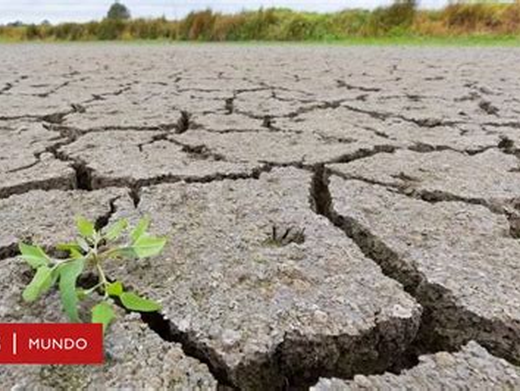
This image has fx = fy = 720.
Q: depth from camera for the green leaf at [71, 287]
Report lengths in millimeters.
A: About 653 millimeters.
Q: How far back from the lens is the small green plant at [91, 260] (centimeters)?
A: That's 75.0 centimeters.
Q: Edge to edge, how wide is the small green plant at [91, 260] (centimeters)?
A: Probably around 14.3 centimeters.
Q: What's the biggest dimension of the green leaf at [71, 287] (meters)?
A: That's around 0.054 meters.
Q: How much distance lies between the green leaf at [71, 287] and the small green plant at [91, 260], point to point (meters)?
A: About 0.098 meters, straight-line.
